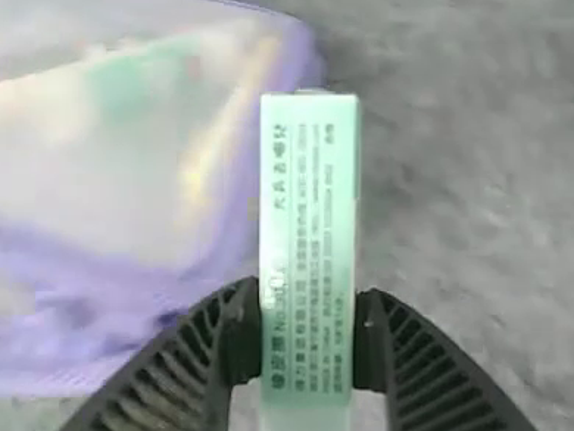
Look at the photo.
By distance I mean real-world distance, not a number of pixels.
* **straight-line distance point (x=493, y=422) to point (x=78, y=2):** 11.7 in
* **point (x=293, y=128) camera distance:** 4.8 in
* **point (x=11, y=40) or point (x=480, y=308) nearer camera:** Point (x=480, y=308)
* **point (x=562, y=172) vs point (x=493, y=422) farther:** Point (x=562, y=172)
* **viewer distance to point (x=78, y=2):** 12.9 in
* **depth at point (x=46, y=75):** 12.6 in
* **Euclidean distance point (x=11, y=40) to point (x=562, y=172):** 10.3 in
